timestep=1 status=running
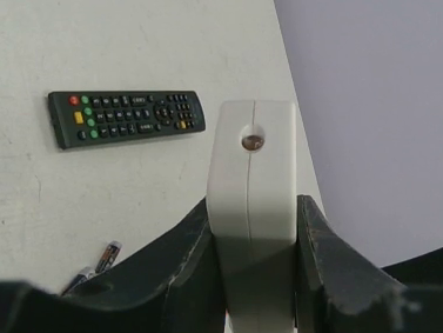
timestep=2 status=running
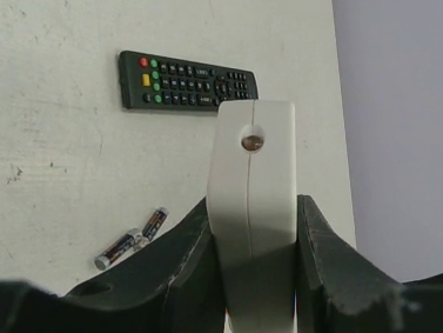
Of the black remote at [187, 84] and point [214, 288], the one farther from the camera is the black remote at [187, 84].
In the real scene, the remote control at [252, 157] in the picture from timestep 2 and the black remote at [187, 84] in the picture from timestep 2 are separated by 32.5 cm, point to point.
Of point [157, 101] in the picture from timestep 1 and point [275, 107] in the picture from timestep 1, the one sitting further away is point [157, 101] in the picture from timestep 1.
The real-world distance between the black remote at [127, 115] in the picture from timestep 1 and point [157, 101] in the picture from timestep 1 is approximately 4.5 cm.
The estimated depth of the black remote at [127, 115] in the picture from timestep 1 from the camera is 42.9 cm.
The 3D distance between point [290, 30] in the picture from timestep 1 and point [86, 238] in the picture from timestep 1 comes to 63.8 cm.
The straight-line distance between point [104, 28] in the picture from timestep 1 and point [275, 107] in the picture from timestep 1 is 38.7 cm.
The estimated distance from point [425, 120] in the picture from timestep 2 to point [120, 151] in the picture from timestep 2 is 59.6 cm.
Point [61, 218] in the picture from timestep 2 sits 32.5 cm from the camera.
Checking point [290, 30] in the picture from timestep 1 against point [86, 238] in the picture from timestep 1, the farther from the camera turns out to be point [290, 30] in the picture from timestep 1.
